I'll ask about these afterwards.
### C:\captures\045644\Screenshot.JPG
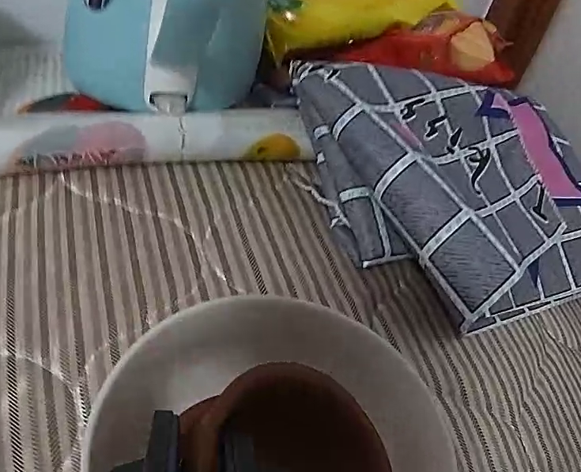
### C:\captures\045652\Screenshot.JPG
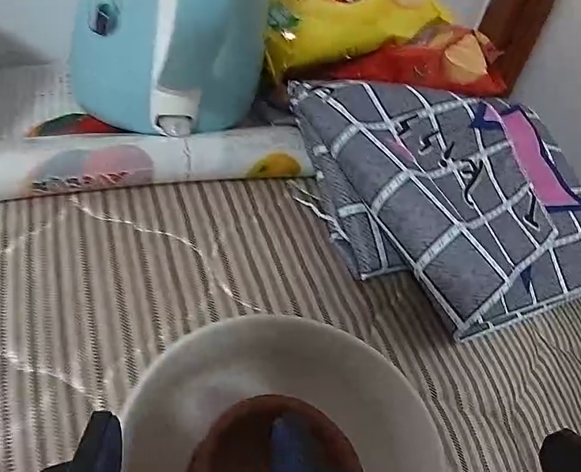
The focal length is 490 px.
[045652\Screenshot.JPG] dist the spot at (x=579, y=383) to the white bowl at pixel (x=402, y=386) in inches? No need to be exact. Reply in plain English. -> Approximately 9 inches.
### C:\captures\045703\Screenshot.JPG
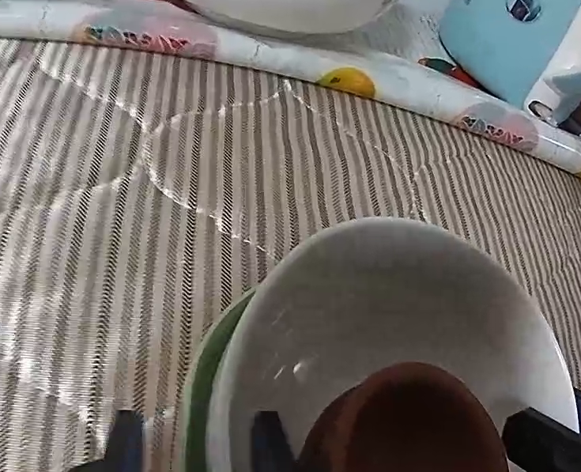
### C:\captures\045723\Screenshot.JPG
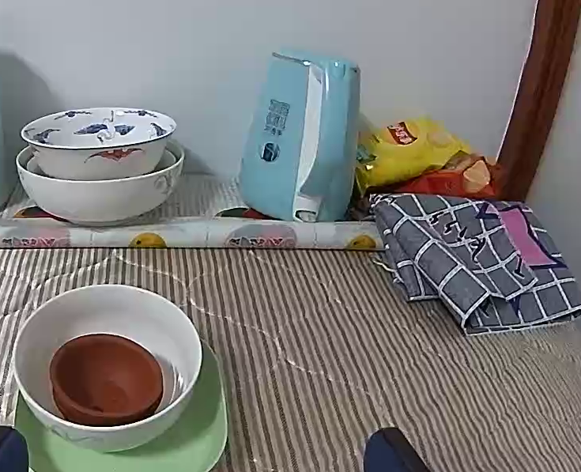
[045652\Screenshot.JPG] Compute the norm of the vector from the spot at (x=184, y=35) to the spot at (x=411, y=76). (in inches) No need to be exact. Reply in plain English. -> They're about 9 inches apart.
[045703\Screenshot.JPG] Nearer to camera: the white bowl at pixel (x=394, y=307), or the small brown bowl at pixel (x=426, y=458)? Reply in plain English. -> Closer: the small brown bowl
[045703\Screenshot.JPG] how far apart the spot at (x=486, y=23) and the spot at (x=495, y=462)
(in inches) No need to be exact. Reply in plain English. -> Just about 14 inches.
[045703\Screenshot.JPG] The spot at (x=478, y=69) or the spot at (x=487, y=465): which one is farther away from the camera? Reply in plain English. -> The spot at (x=478, y=69) is further.
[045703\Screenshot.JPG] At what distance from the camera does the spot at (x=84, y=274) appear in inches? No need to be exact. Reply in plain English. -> Estimated at 7 inches.
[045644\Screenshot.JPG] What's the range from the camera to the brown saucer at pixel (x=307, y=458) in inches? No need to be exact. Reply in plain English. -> Close to 5 inches.
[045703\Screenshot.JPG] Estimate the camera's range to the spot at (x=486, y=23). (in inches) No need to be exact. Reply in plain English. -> 14 inches or so.
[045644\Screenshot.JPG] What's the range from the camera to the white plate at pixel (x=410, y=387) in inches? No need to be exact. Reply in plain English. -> Its depth is about 6 inches.
